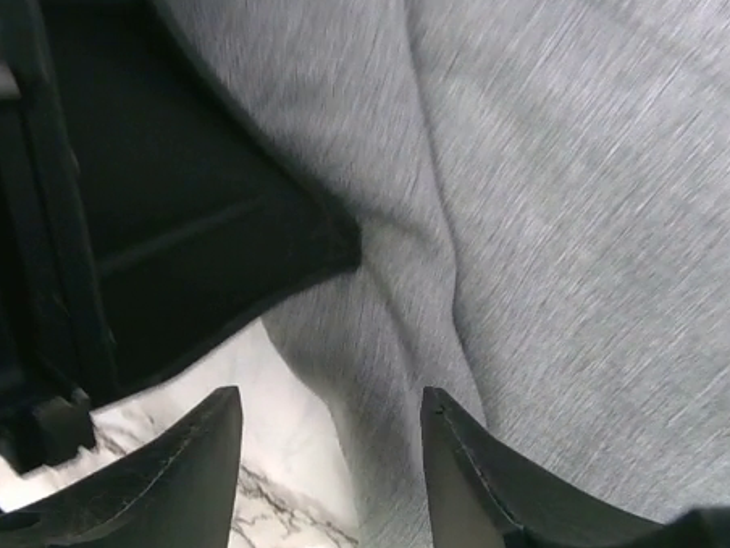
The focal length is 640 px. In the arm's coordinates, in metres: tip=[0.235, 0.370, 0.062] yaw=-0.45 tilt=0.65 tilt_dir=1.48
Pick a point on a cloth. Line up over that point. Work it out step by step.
Cloth: pixel (595, 154)
Spot straight below the gripper: (361, 364)
Offset right in the picture ~ 0.058 m
Offset up in the picture ~ 0.056 m
Picture right, in the arm's axes = (cos(yaw), sin(yaw)) = (cos(-0.45), sin(-0.45)) = (0.900, -0.435)
Picture up, in the arm's axes = (-sin(yaw), cos(yaw)) = (0.435, 0.900)
Move = offset right * picture right + offset up * picture up = 0.058 * (0.900, -0.435) + 0.056 * (0.435, 0.900) = (0.077, 0.025) m
Goal = tip + move = (0.235, 0.370) + (0.077, 0.025) = (0.312, 0.395) m
Length of the move = sqrt(0.077**2 + 0.025**2) = 0.081 m
Lined up before moving (within 0.02 m)? 0.081 >= 0.02, so no
